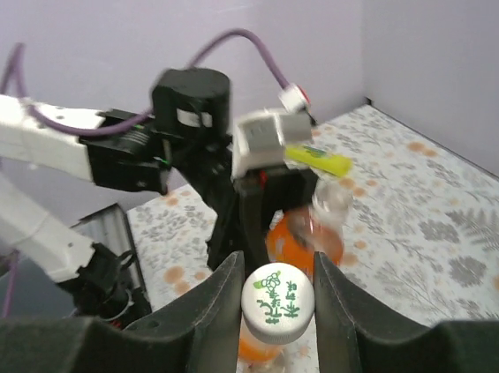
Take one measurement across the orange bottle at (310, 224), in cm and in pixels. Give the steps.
True size ≈ 5.2 cm
Opposite edges: (285, 213), (342, 238)
Apparent size = √((342 − 285)² + (238 − 213)²) = 62 px
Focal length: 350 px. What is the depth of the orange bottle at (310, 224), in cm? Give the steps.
Distance = focal length × true size / apparent size = 350 × 5.2 / 62 = 29.4 cm
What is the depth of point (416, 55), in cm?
77.9
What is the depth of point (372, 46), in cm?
88.8
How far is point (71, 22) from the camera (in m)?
0.601
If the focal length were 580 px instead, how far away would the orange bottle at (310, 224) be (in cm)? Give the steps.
Distance = focal length × true size / apparent size = 580 × 5.2 / 62 = 48.6 cm
